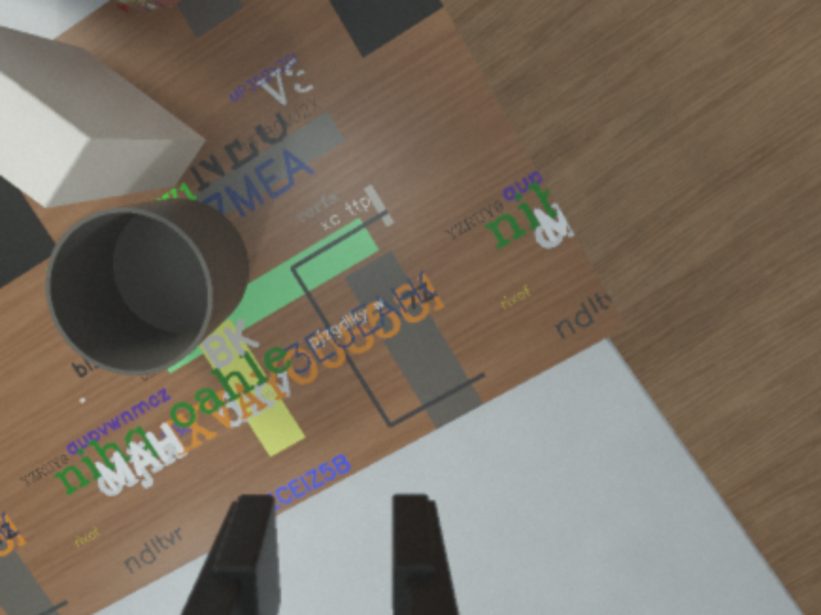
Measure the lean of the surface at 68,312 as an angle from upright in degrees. 0 degrees
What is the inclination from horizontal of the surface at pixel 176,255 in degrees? 0 degrees
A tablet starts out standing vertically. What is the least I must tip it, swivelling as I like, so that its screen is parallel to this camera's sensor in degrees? 77 degrees
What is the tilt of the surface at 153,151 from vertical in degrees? 0 degrees
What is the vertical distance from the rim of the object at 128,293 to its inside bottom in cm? 8 cm
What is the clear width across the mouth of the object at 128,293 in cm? 9 cm
